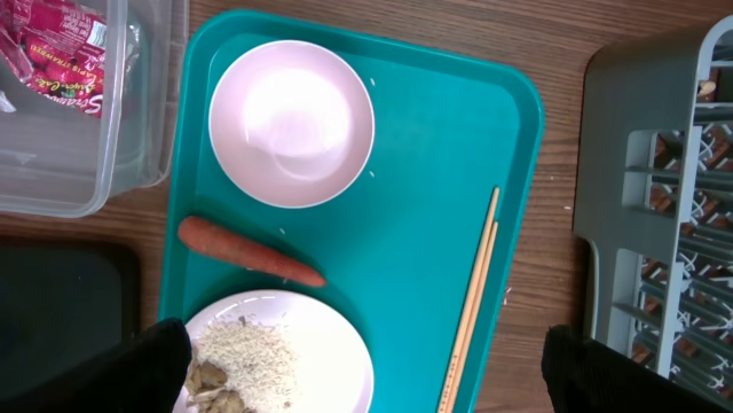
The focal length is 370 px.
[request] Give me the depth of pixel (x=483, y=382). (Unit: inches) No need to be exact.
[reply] Approximately 15 in.
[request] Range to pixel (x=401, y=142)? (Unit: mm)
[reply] Looks like 328 mm.
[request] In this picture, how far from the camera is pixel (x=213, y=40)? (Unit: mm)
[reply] Depth: 292 mm.
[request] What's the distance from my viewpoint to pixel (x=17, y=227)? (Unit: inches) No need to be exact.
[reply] Maybe 12 in.
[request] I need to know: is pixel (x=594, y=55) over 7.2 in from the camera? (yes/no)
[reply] Yes
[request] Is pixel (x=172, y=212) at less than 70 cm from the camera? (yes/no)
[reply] Yes
